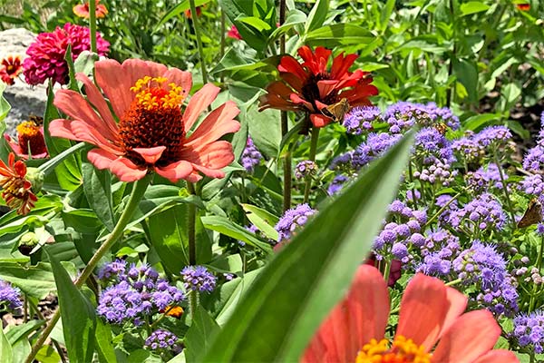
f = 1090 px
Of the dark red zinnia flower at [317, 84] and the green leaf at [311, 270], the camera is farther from the dark red zinnia flower.
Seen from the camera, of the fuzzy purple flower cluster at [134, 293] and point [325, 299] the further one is the fuzzy purple flower cluster at [134, 293].
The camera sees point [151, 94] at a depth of 50.1 centimetres.
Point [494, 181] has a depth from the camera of 59.1 centimetres.
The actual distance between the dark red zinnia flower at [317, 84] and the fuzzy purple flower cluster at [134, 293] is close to 16.1 centimetres.
